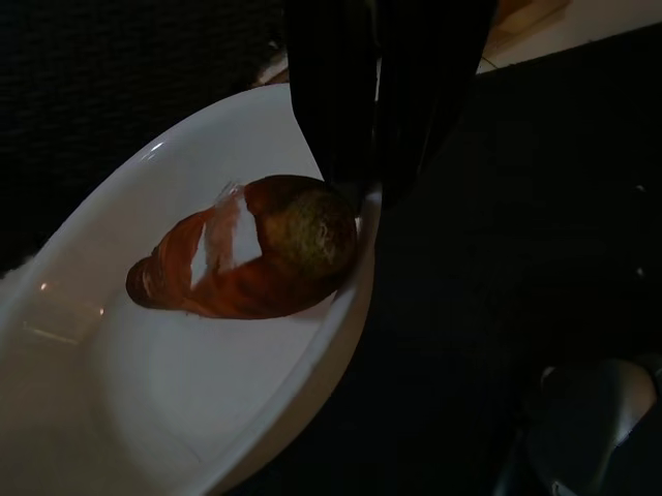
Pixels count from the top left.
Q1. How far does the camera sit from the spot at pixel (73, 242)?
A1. 7.5 in

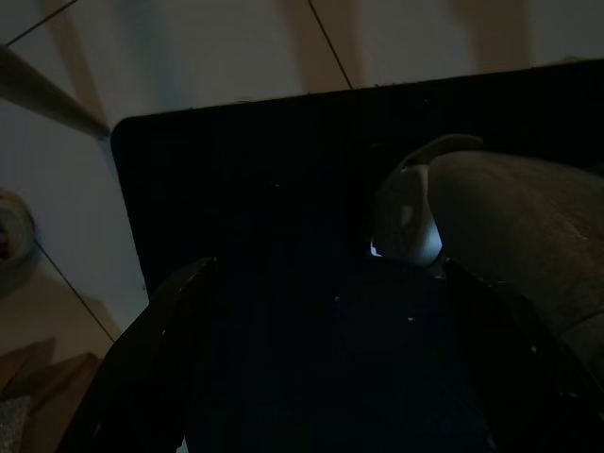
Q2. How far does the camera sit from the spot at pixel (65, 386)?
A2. 23.1 in

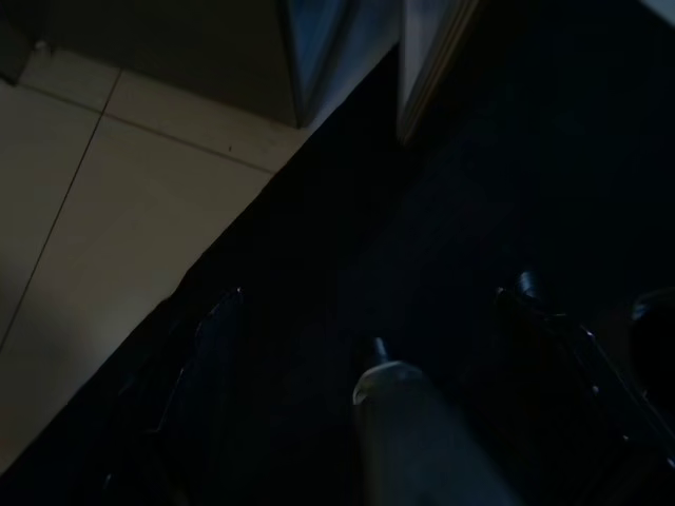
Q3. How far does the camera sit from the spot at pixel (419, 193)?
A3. 27.2 in

